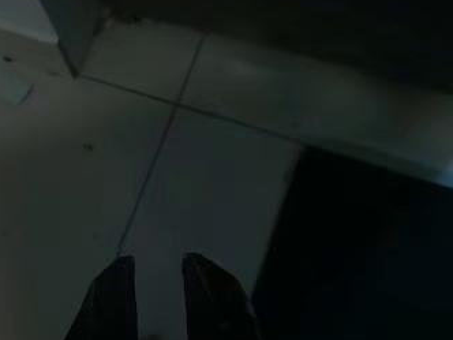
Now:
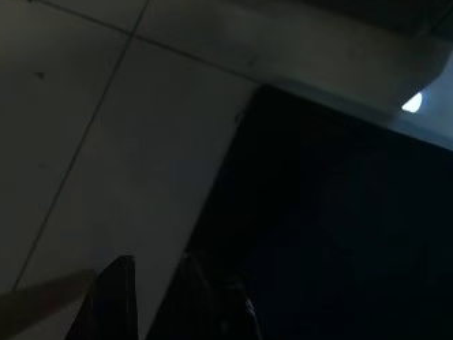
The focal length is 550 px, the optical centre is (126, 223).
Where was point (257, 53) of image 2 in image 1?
[300, 117]
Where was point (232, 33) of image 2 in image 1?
[274, 98]
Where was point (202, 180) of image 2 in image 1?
[257, 242]
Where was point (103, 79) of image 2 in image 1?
[151, 149]
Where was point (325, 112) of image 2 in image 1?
[372, 170]
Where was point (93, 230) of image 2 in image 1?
[151, 296]
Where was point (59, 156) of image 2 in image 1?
[112, 225]
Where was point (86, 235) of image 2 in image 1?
[145, 302]
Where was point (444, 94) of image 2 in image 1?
out of view
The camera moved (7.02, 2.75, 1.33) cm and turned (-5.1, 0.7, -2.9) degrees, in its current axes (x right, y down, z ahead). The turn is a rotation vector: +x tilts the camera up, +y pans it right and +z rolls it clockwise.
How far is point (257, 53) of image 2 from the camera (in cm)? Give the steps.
In image 1: (300, 117)
Lens distortion: small
With the camera's turn undone = (300, 117) rotated by (5.1, -0.7, 2.9) degrees = (303, 75)
Shift in x = 303 − 257 = 46 px
Pixels from centre = 303 − 126 = 177 px
Depth = (focal length × move right − pixels from centre × move ahead) / shift = (550 × 7.02 − 177 × 1.33) / 46 = (3861 − 235.41) / 46 = 3625.59 / 46 = 78.8 cm
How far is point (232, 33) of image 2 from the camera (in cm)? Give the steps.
In image 1: (274, 98)
Lens distortion: small
With the camera's turn undone = (274, 98) rotated by (5.1, -0.7, 2.9) degrees = (278, 54)
Shift in x = 278 − 232 = 46 px
Pixels from centre = 278 − 126 = 152 px
Depth = (focal length × move right − pixels from centre × move ahead) / shift = (550 × 7.02 − 152 × 1.33) / 46 = (3861 − 202.16) / 46 = 3658.84 / 46 = 79.5 cm
